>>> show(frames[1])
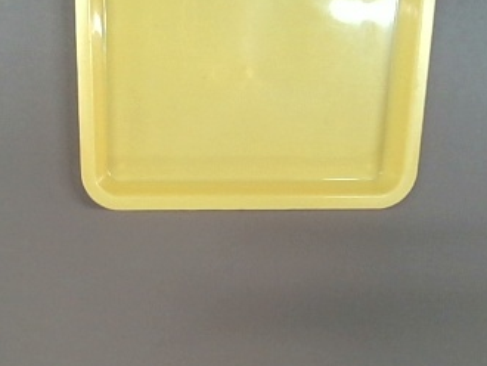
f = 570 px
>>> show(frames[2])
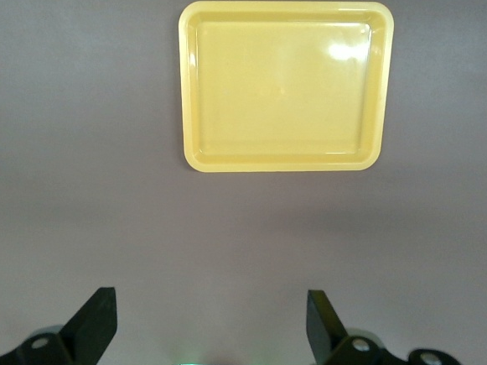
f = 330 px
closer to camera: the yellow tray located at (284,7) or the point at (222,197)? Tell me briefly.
The yellow tray located at (284,7), it seems.
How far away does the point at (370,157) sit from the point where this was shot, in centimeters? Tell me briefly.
55.9 cm, roughly.
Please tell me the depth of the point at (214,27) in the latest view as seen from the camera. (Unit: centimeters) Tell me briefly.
Around 51.5 cm.
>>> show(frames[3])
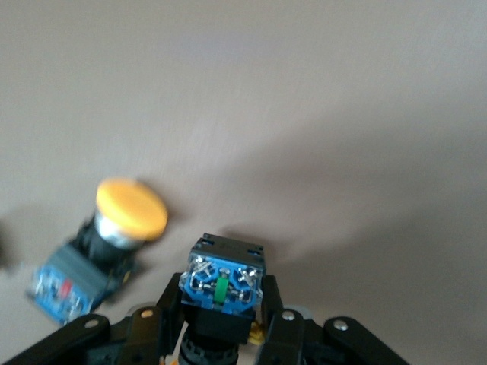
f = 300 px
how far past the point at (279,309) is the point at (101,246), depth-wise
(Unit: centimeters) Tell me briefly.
The point at (101,246) is 2.8 cm farther back.
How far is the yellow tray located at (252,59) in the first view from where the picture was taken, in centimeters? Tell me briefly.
57.9 cm, roughly.
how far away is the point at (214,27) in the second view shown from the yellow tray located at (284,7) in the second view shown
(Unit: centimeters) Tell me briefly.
approx 11.4 cm
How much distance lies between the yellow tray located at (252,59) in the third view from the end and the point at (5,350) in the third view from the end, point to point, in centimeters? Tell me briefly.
I get 40.6 cm.
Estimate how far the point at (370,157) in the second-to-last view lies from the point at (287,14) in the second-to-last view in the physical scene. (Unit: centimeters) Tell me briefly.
About 27.1 cm apart.
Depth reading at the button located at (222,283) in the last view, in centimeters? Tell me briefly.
12.4 cm.
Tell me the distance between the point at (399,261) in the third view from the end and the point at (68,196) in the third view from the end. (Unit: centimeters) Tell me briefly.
~36.1 cm
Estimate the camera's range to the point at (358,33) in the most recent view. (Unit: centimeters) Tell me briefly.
15.6 cm, roughly.
